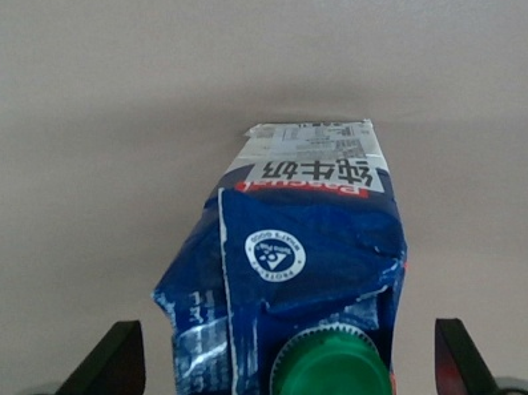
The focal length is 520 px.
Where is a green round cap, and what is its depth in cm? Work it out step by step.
Pixel: (333, 389)
Opposite edges: (271, 393), (393, 393)
Size in the image = 393 - 271 = 122 px
True size ~ 3.2 cm
Distance = focal length * true size / size in the image = 520 * 3.2 / 122 = 13.6 cm
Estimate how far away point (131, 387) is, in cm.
14.0
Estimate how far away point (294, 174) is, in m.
0.195
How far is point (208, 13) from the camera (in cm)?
30.7
